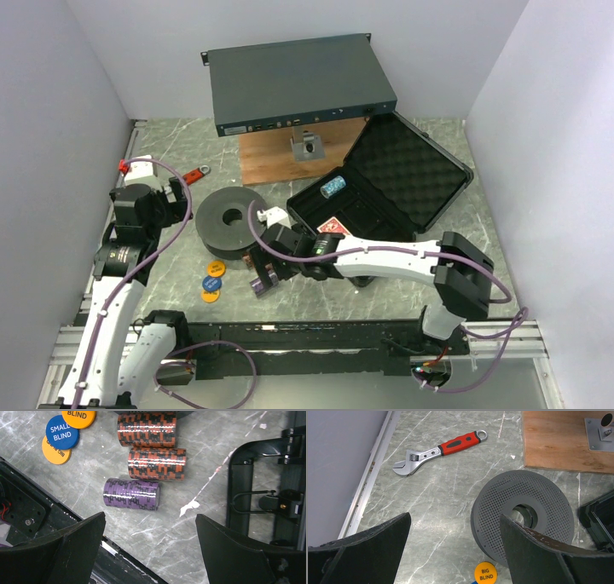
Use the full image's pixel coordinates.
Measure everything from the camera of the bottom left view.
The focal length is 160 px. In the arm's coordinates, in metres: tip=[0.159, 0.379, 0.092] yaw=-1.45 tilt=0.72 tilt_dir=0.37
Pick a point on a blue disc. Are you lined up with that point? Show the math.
Blue disc: pixel (62, 432)
Spot straight below the gripper: (163, 499)
Offset right in the image ≈ -0.146 m
Offset up in the image ≈ 0.096 m
Image right, in the arm's axes = (cos(yaw), sin(yaw)) = (cos(-1.45), sin(-1.45)) = (0.121, -0.993)
Image up, in the arm's axes = (-sin(yaw), cos(yaw)) = (0.993, 0.121)
Move = offset right * image right + offset up * image up = -0.146 * (0.121, -0.993) + 0.096 * (0.993, 0.121) = (0.078, 0.157) m
Target = tip + move = (0.159, 0.379) + (0.078, 0.157) = (0.237, 0.536) m
Distance to move = sqrt(0.078^2 + 0.157^2) = 0.175 m
Lined up (within 0.02 m)? 0.175 >= 0.02, so no
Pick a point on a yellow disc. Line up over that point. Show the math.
Yellow disc: pixel (54, 451)
Spot straight below the gripper: (163, 499)
Offset right in the image ≈ -0.168 m
Offset up in the image ≈ 0.071 m
Image right, in the arm's axes = (cos(yaw), sin(yaw)) = (cos(-1.45), sin(-1.45)) = (0.121, -0.993)
Image up, in the arm's axes = (-sin(yaw), cos(yaw)) = (0.993, 0.121)
Move = offset right * image right + offset up * image up = -0.168 * (0.121, -0.993) + 0.071 * (0.993, 0.121) = (0.050, 0.175) m
Target = tip + move = (0.159, 0.379) + (0.050, 0.175) = (0.209, 0.554) m
Distance to move = sqrt(0.050^2 + 0.175^2) = 0.182 m
Lined up before the move (within 0.02 m)? 0.182 >= 0.02, so no
